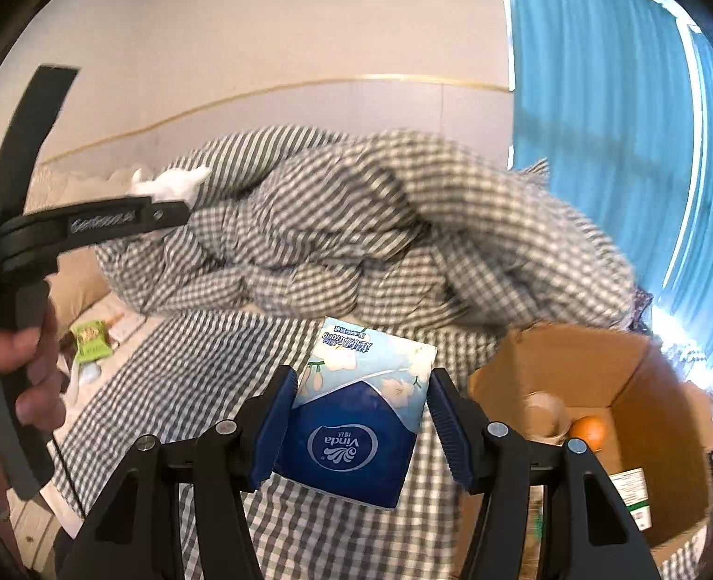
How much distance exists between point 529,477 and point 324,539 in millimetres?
298

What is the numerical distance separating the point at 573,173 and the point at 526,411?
1.497 meters

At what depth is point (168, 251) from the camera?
0.556 meters

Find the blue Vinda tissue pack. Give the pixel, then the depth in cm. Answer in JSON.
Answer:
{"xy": [358, 414], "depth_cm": 9.6}

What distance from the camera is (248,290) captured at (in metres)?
0.611

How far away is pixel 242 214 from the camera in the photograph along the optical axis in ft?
1.879

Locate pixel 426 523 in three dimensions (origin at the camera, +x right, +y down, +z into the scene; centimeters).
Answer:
(7.8, 26.4, 24.0)

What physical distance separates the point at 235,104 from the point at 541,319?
154.1cm

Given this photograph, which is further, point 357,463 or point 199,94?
point 199,94

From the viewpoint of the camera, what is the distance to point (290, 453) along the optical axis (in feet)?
0.301

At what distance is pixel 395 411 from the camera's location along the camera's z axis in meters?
0.097

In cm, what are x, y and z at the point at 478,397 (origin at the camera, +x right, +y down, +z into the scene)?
(15.0, 13.2, 31.7)

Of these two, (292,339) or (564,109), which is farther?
(564,109)

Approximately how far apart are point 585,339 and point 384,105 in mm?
1202

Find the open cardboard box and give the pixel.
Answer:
(642, 405)

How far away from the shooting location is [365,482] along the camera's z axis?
0.084m

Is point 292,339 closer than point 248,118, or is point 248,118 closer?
point 292,339

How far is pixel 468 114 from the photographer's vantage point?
1.032 metres

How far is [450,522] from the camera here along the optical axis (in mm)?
237
